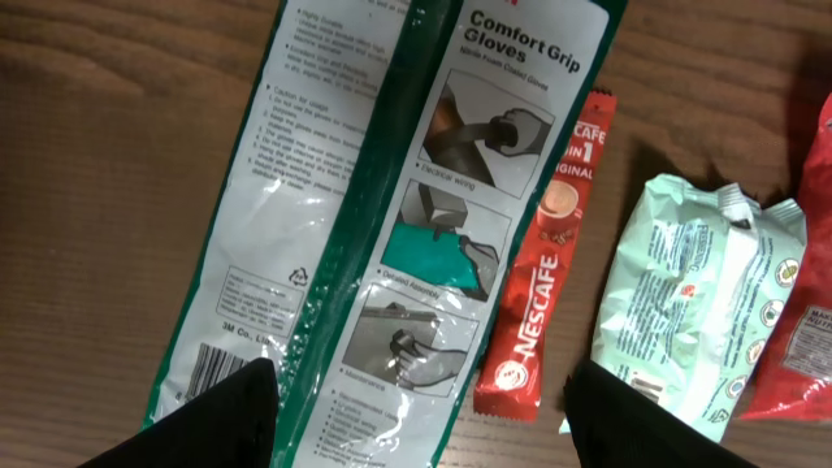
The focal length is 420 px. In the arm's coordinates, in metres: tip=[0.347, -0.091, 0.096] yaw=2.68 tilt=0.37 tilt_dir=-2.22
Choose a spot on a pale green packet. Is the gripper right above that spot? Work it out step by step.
Pale green packet: pixel (709, 255)
Going straight down, the gripper lands at: (405, 292)
Offset right in the picture ≈ 0.132 m
Offset up in the picture ≈ 0.017 m
Picture right, in the arm's axes = (cos(yaw), sin(yaw)) = (cos(2.68), sin(2.68)) = (-0.895, 0.445)
Picture up, in the arm's axes = (-sin(yaw), cos(yaw)) = (-0.445, -0.895)
Move = offset right × picture right + offset up × picture up = 0.132 × (-0.895, 0.445) + 0.017 × (-0.445, -0.895) = (-0.126, 0.044) m
Target = tip + move = (0.347, -0.091) + (-0.126, 0.044) = (0.221, -0.047) m
Distance to move = √((-0.126)² + 0.044²) = 0.133 m
Lined up (within 0.02 m)? 0.133 ≥ 0.02, so no
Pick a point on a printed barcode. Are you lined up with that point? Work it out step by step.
Printed barcode: pixel (217, 363)
Going straight down, the gripper lands at: (405, 292)
Offset right in the picture ≈ -0.083 m
Offset up in the picture ≈ -0.032 m
Picture right, in the arm's axes = (cos(yaw), sin(yaw)) = (cos(2.68), sin(2.68)) = (-0.895, 0.445)
Picture up, in the arm's axes = (-sin(yaw), cos(yaw)) = (-0.445, -0.895)
Move = offset right × picture right + offset up × picture up = -0.083 × (-0.895, 0.445) + (-0.032) × (-0.445, -0.895) = (0.089, -0.008) m
Target = tip + move = (0.347, -0.091) + (0.089, -0.008) = (0.436, -0.099) m
Distance to move = √(0.089² + (-0.008)²) = 0.089 m
Lined up (within 0.02 m)? 0.089 ≥ 0.02, so no
